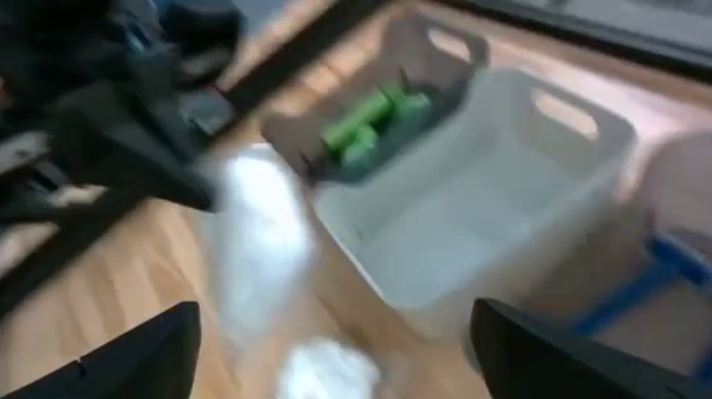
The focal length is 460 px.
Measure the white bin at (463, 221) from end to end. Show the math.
True size ≈ 21.1 cm
Edge pixels: (369, 282), (604, 110)
Apparent size = √((604 - 369)² + (282 - 110)²) = 291 px
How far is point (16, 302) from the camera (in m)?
0.625
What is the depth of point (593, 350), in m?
0.080
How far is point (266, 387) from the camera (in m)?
0.391
